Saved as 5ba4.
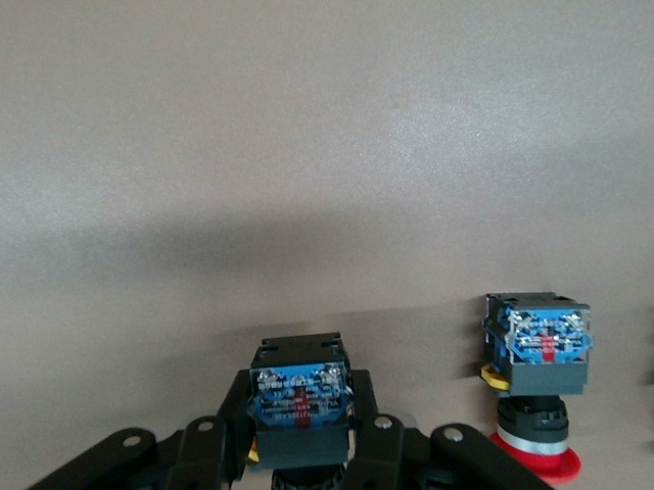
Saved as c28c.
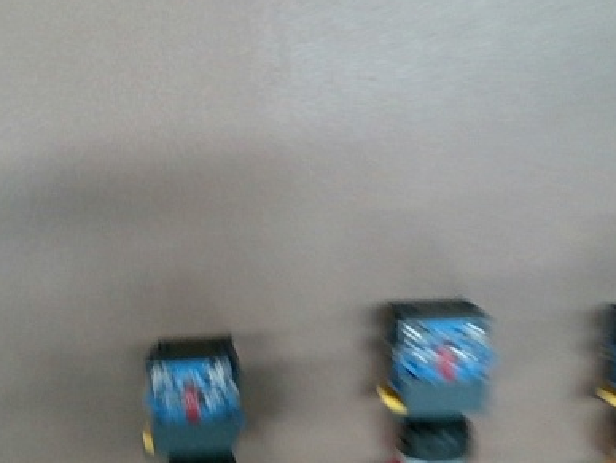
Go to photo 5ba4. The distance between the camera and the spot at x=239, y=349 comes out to 19.2 centimetres.
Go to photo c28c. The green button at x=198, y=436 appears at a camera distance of 22.2 centimetres.
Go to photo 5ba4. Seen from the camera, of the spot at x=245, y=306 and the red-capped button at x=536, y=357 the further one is the spot at x=245, y=306.
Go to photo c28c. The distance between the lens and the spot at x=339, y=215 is 24.1 centimetres.
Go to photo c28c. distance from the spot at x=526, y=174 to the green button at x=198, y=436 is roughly 15.9 centimetres
